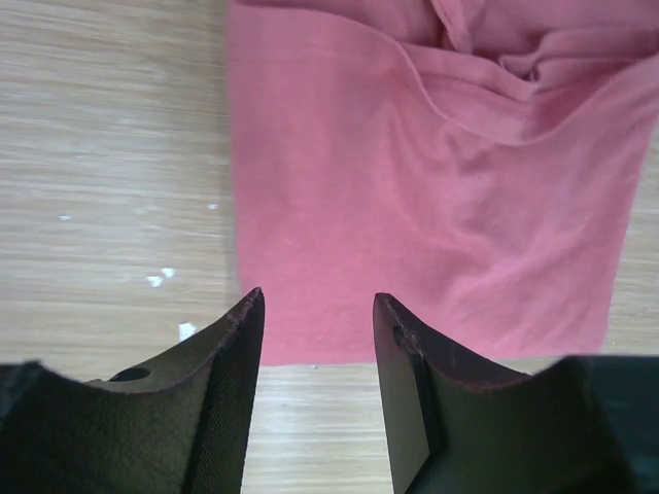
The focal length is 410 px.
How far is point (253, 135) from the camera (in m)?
0.214
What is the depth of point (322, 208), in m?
0.232
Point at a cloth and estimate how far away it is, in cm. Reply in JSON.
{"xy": [438, 153], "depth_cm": 22.3}
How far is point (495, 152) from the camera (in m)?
0.230
